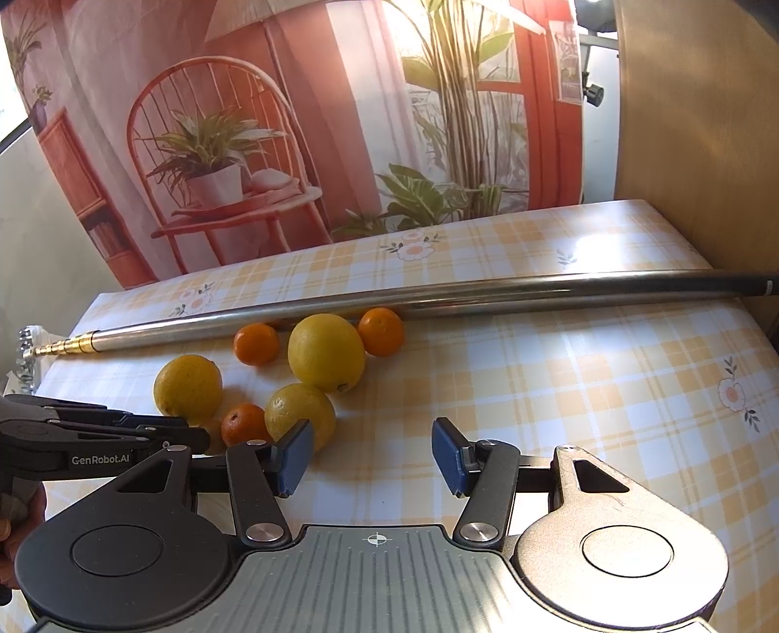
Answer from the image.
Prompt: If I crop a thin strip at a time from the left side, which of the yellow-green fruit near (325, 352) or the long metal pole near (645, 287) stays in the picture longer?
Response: the long metal pole

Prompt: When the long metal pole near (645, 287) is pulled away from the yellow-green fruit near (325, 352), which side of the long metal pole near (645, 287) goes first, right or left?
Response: right

